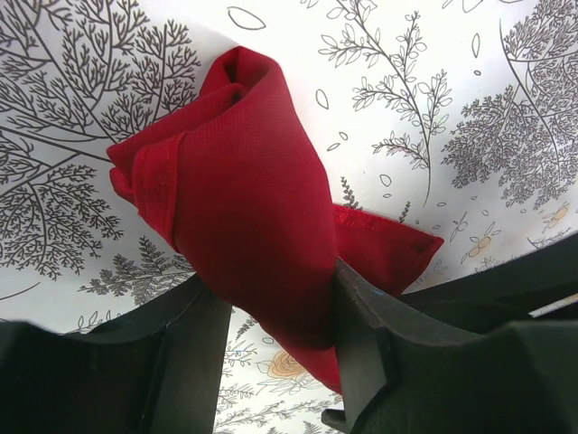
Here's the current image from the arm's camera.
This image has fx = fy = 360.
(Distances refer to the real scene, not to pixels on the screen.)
Calculate the distance from the spot at pixel x=444, y=47 to the spot at pixel x=389, y=50.
Answer:
About 0.023 m
What's the z-distance of the spot at pixel x=349, y=174 from the camera?
Answer:
About 0.145 m
Which of the spot at pixel x=219, y=193 or the spot at pixel x=444, y=47 is the shorter distance from the camera?
Answer:
The spot at pixel x=219, y=193
Give me the depth of the spot at pixel x=389, y=50.
Answer:
About 0.118 m
